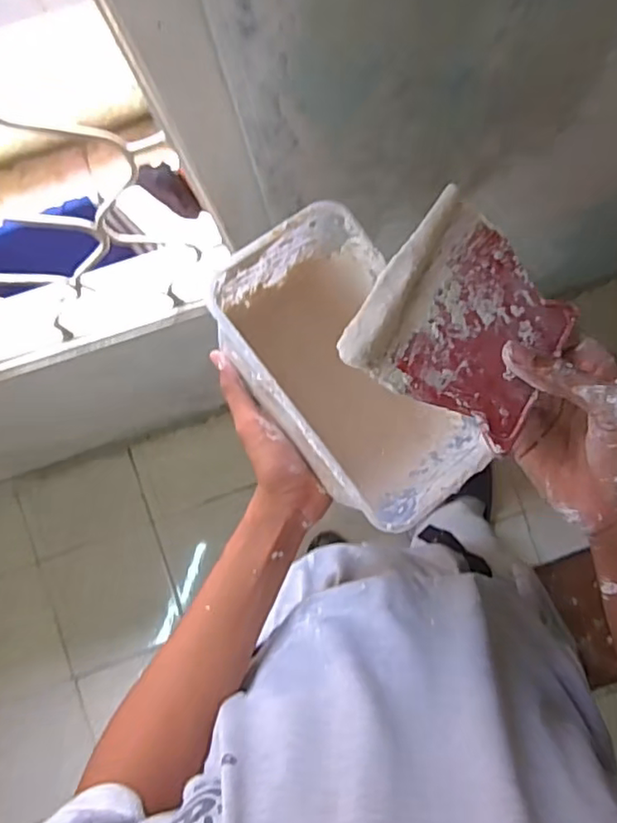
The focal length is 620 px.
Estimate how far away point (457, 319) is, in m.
0.330
